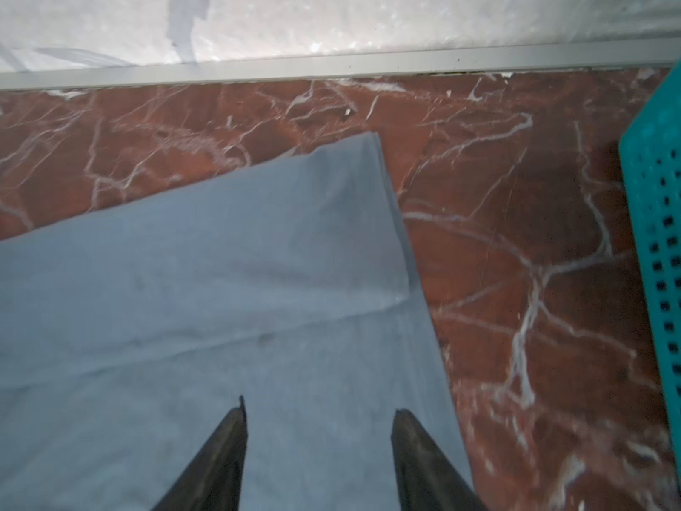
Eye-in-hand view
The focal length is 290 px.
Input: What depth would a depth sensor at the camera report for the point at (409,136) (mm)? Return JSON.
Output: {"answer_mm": 232}
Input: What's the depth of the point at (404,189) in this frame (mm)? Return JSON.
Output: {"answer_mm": 223}
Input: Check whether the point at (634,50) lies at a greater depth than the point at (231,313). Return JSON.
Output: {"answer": true}
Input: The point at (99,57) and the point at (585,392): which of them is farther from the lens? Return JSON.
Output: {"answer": "point at (99,57)"}
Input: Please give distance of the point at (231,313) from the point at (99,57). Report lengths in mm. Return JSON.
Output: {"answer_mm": 300}
